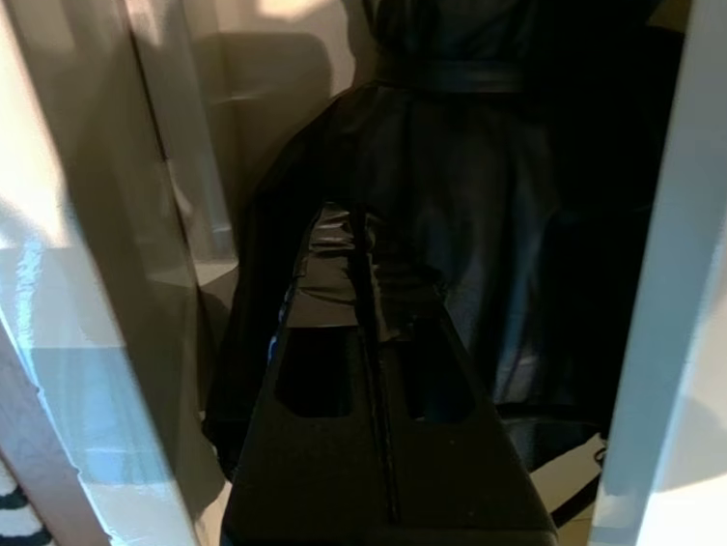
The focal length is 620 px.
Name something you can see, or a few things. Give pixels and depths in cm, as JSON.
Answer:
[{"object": "black cloth", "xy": [496, 150], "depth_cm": 15.0}]

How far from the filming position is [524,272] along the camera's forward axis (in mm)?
153

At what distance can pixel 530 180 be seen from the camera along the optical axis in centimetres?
14.8

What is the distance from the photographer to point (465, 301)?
0.155 metres

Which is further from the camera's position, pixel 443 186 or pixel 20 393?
pixel 20 393

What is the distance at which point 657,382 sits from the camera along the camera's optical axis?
0.131m

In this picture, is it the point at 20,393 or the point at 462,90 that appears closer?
the point at 462,90

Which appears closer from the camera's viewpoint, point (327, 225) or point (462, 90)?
point (327, 225)

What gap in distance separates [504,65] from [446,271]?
50 mm

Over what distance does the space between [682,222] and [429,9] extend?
0.240 ft

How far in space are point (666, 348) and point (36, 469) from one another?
74.8 centimetres

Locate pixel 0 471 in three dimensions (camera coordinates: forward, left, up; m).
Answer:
(0.685, 0.421, -0.230)

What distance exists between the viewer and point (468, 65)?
15.0cm

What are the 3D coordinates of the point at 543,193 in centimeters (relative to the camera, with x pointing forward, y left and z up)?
(14.7, -4.0, 1.8)

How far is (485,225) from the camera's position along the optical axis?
15.0 centimetres

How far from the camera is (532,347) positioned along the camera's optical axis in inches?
6.34

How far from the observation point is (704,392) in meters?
0.127
